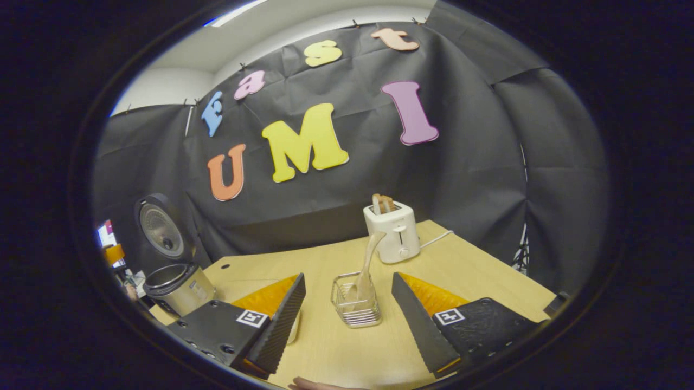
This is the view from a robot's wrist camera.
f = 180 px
Q: How far off is point (276, 241) from whoever took this picture? Tell me briefly.
A: Looks like 83.5 cm.
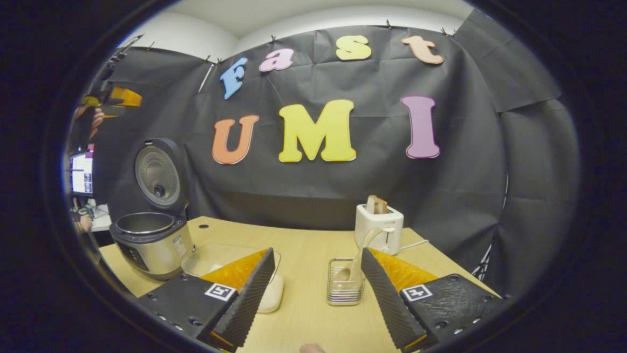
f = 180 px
Q: How far off is point (245, 266) from whoever took this picture? Tell me briefly.
A: Looks like 10.0 cm.
